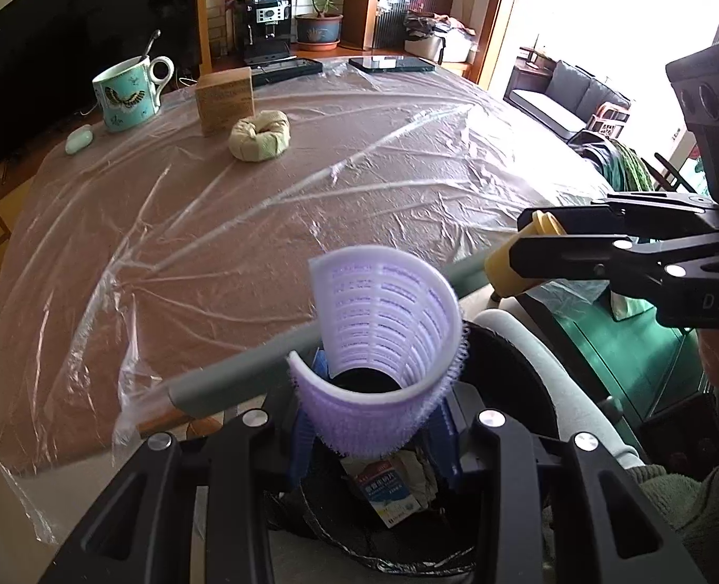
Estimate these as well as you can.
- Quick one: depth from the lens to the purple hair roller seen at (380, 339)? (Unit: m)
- Around 0.098 m.
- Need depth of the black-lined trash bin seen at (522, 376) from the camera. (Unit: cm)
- Looks like 27.5 cm.
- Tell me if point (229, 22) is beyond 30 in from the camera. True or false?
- True
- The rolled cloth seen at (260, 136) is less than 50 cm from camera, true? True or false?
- True
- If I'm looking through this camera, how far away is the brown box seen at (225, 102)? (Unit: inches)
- The camera is 10.0 in from the brown box seen at (225, 102).
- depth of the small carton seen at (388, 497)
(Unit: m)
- That's 0.302 m.
